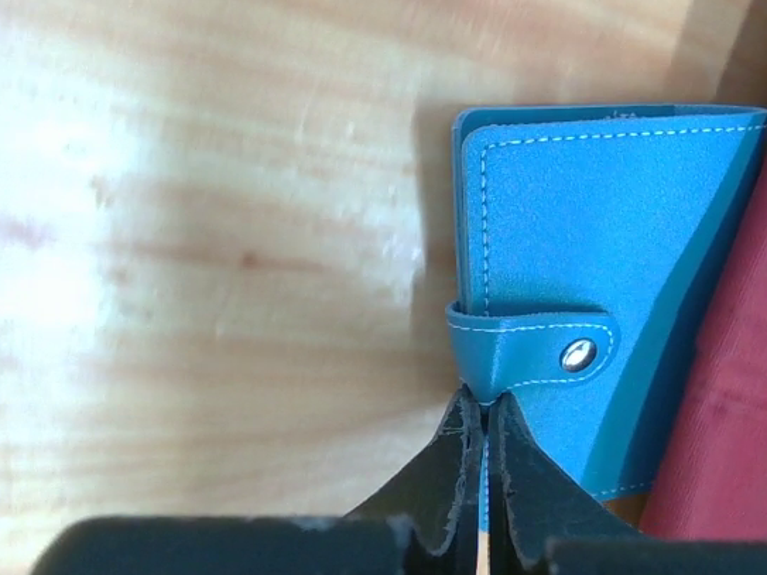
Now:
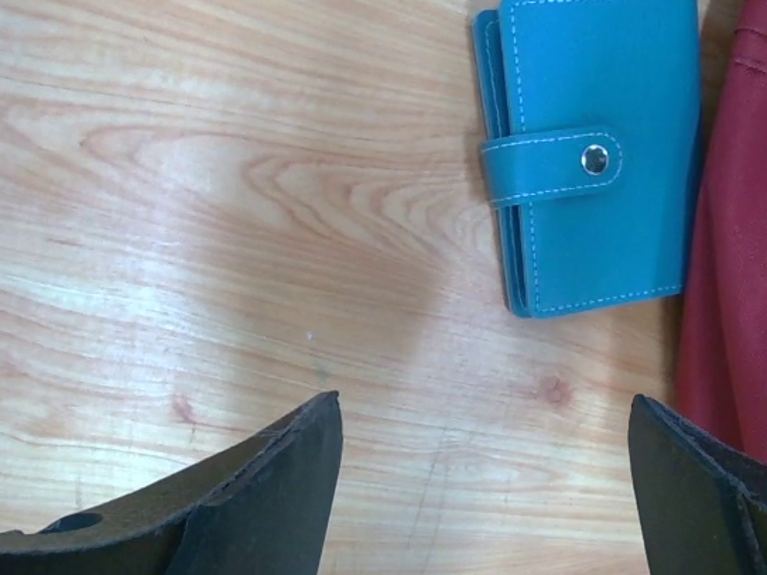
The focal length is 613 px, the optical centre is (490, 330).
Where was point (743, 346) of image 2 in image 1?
out of view
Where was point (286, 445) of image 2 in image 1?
on the gripper
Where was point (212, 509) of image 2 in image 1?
on the gripper
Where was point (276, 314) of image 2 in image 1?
out of view
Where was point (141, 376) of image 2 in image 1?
out of view
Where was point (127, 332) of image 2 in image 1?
out of view
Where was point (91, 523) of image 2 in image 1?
on the gripper
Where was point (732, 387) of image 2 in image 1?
out of view
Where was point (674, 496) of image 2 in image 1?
on the gripper
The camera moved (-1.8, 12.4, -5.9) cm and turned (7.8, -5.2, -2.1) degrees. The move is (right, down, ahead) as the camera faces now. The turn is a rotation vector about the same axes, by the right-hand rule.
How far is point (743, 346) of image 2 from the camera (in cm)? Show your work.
Same point in image 1: out of view, so can't triangulate
Depth by eye ~ 19.4 cm
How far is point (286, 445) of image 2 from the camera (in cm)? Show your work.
Same point in image 1: it moves with the camera, so can't triangulate
Depth by eye ~ 10.6 cm
